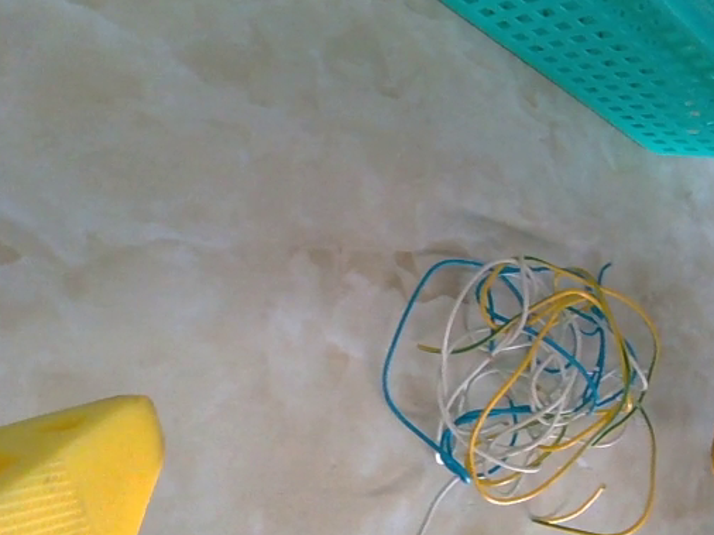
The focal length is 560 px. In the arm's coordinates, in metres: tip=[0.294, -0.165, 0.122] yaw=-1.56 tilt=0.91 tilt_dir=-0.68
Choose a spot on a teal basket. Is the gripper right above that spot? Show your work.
Teal basket: at (697, 9)
Going straight down, the gripper lands at: (219, 382)
Error right in the image ≈ 0.105 m
Error up in the image ≈ 0.120 m
Image right, in the arm's axes = (cos(yaw), sin(yaw)) = (cos(-1.56), sin(-1.56)) = (0.011, -1.000)
Image up, in the arm's axes = (-sin(yaw), cos(yaw)) = (1.000, 0.011)
Move = error right * image right + error up * image up = 0.105 * (0.011, -1.000) + 0.120 * (1.000, 0.011) = (0.121, -0.104) m
Target = tip + move = (0.294, -0.165) + (0.121, -0.104) = (0.415, -0.269) m
Length of the move = sqrt(0.121^2 + (-0.104)^2) = 0.160 m
Lined up (within 0.02 m)? 0.160 >= 0.02, so no
